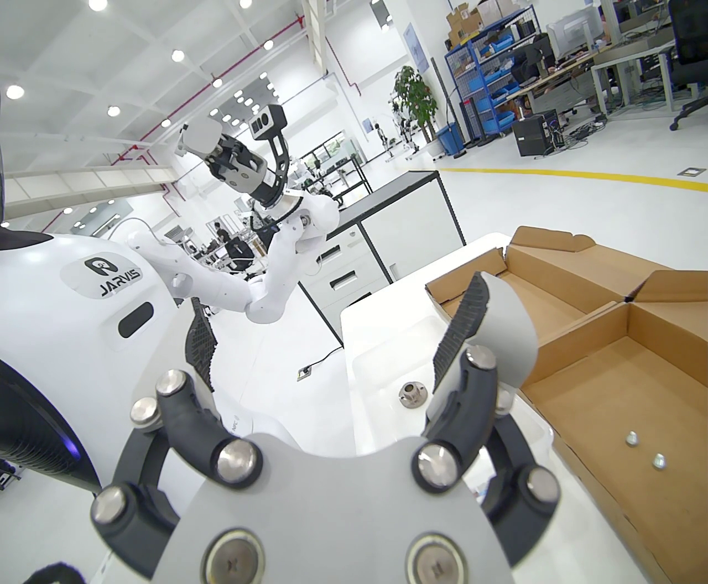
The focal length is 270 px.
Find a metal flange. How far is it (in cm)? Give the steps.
Position in the image: (414, 394)
Edges: (413, 381), (413, 408)
Apparent span = 408 − 381 = 27 px
Actual span ≈ 4.8 cm
Distance = focal length × actual span ÷ apparent span = 270 × 4.8 ÷ 27 = 48.0 cm
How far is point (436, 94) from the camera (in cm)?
416.2
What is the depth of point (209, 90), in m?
5.56
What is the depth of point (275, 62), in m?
5.67
